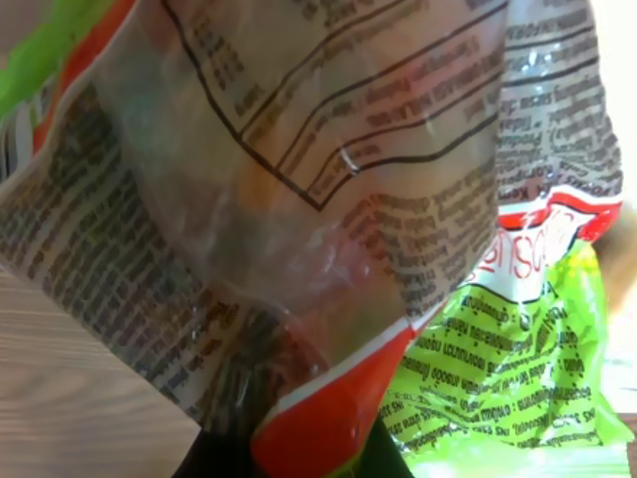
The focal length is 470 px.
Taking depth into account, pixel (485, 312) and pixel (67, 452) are 29 centimeters apart.
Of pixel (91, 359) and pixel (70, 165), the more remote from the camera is pixel (91, 359).
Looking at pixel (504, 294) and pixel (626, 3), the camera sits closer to pixel (504, 294).
